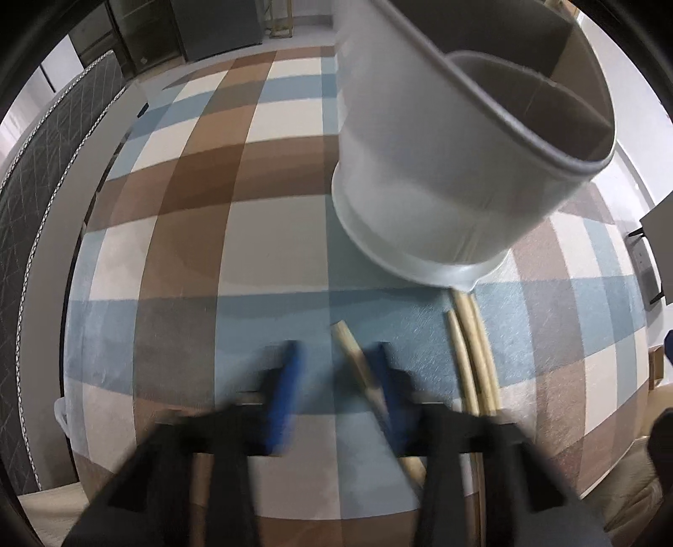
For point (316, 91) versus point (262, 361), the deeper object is point (316, 91).
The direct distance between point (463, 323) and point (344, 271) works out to 7.2 cm.
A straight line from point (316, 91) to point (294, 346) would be 23.5 cm long.
